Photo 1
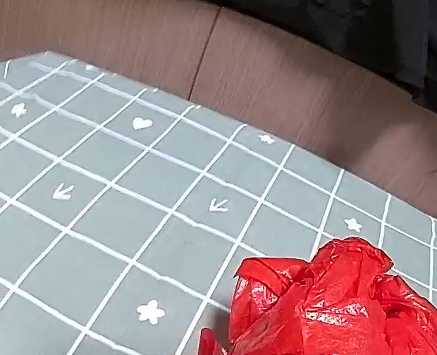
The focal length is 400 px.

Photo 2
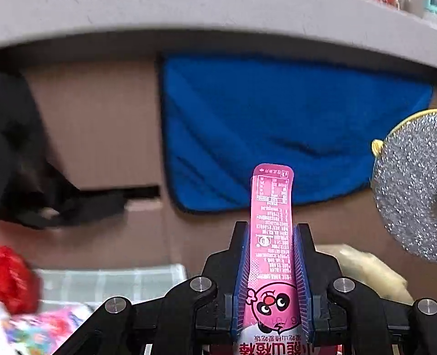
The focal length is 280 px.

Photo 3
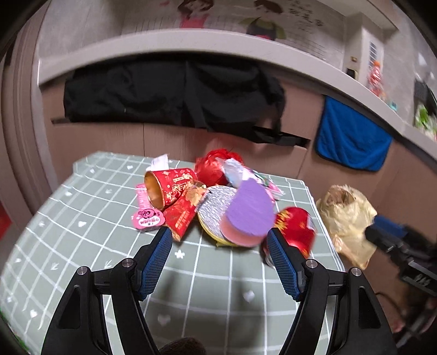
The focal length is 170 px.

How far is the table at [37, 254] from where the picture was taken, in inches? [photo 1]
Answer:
Looks like 8.1 inches.
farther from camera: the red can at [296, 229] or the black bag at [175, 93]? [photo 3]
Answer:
My answer is the black bag.
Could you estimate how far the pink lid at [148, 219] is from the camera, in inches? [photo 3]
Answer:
The camera is 9.4 inches from the pink lid at [148, 219].
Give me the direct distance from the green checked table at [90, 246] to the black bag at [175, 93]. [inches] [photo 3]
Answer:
They're about 13.4 inches apart.
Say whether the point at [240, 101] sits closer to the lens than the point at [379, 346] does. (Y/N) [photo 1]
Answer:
N
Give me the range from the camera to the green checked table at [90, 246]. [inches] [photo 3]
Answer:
The depth is 7.4 inches.
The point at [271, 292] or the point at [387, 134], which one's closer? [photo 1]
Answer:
Closer: the point at [271, 292]
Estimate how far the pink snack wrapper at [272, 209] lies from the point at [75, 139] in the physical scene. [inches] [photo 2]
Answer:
8.4 inches
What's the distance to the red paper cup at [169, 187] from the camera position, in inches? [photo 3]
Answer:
The red paper cup at [169, 187] sits about 10.4 inches away.
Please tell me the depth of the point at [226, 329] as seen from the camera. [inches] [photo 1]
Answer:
I'd estimate 7.7 inches.
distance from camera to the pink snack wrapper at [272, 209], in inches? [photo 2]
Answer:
Around 4.9 inches.
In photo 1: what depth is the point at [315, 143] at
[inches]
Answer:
It's about 14.1 inches away.
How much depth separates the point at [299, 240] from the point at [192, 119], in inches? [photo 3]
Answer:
The point at [192, 119] is 5.1 inches farther back.
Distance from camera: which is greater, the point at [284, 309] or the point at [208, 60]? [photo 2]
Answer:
It's the point at [208, 60].
